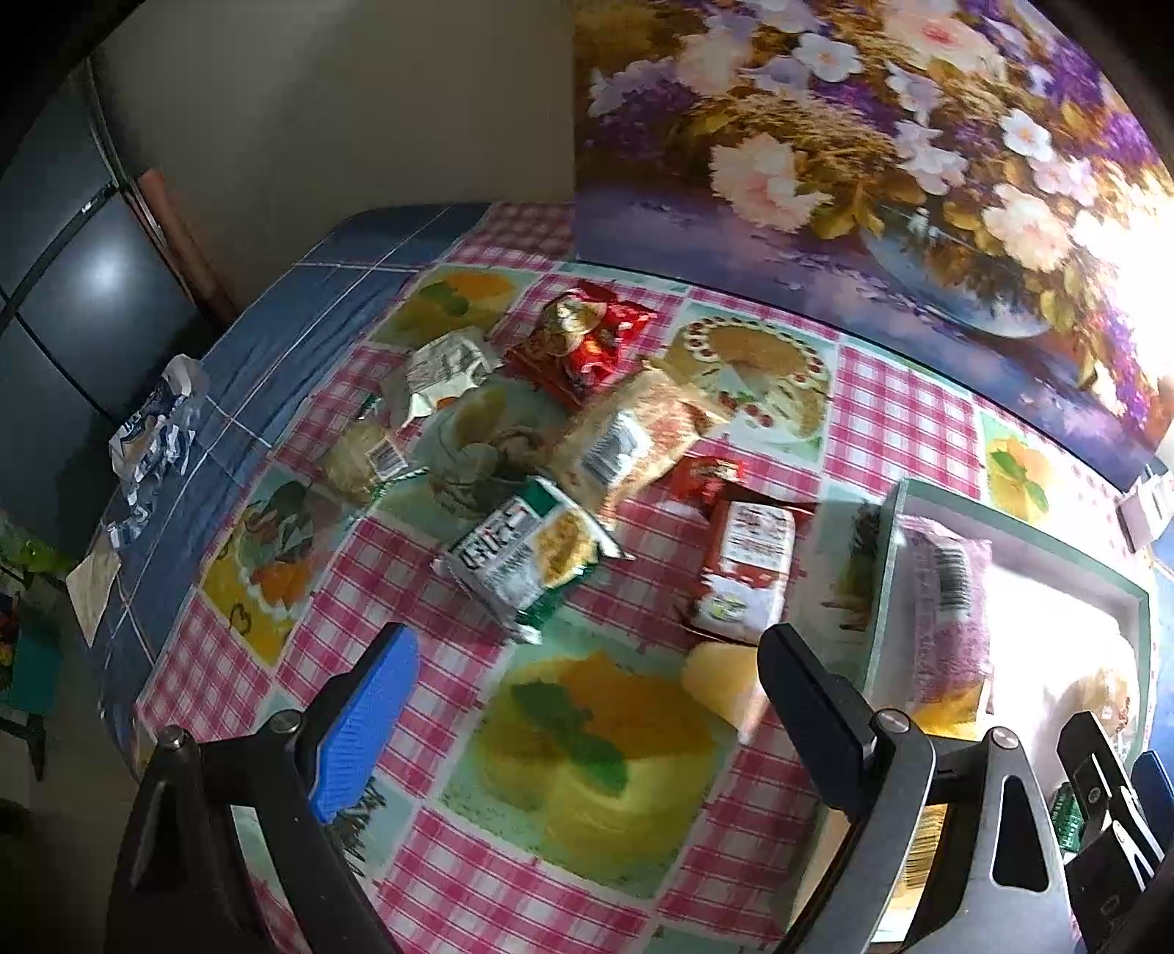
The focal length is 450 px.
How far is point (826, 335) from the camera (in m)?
0.286
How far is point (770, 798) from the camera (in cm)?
16.2
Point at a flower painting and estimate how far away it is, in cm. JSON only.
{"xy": [850, 160], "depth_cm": 19.4}
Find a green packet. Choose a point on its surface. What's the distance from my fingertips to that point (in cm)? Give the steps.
Where the fingertips would meet: pixel (584, 620), depth ~ 13.1 cm
Green packet: pixel (540, 544), depth ~ 20.8 cm
Ahead = object depth - fingertip depth = 20.8 - 13.1 = 7.7 cm
Right of the fingertips ~ -2.0 cm
Down from the fingertips ~ -1.6 cm
Total distance = sqrt(ahead**2 + right**2 + down**2) = sqrt(7.7**2 + (-2.0)**2 + (-1.6)**2) = 8.1 cm
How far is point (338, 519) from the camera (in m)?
0.259
